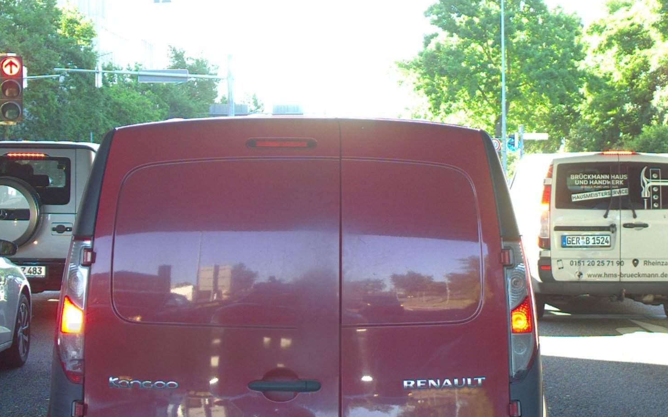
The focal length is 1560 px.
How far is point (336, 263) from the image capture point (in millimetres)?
5103

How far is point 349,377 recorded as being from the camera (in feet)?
16.6

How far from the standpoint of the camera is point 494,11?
7370 cm

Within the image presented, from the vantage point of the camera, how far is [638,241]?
16344 mm

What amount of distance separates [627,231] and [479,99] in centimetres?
5911

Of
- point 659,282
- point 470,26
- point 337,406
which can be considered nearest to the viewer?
point 337,406

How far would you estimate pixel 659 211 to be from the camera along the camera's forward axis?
16335 mm

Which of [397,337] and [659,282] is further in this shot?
[659,282]

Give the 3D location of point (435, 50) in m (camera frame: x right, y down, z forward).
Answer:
(4.84, -7.51, 74.51)

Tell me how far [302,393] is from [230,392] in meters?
0.24

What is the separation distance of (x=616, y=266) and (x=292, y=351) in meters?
11.6

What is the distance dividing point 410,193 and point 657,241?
11.6 meters

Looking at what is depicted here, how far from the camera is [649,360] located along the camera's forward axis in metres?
13.7

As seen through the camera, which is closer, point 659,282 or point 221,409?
point 221,409

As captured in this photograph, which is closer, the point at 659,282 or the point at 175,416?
the point at 175,416

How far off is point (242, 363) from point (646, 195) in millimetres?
11888

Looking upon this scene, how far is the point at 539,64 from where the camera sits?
71766 millimetres

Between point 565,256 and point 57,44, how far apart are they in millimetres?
65233

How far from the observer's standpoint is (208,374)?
16.5ft

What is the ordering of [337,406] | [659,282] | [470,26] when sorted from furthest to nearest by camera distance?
1. [470,26]
2. [659,282]
3. [337,406]

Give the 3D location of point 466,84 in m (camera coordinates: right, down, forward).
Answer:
(6.22, -5.79, 73.32)

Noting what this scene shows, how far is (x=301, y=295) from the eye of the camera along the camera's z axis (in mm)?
5082

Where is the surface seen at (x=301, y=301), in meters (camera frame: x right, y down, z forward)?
(-0.11, 0.30, 5.05)
